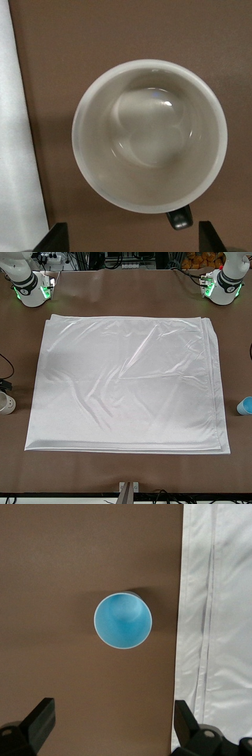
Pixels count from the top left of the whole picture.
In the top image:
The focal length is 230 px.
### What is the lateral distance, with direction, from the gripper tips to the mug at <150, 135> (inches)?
0.5 inches to the right

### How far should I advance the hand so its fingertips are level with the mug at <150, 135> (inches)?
2.6 inches

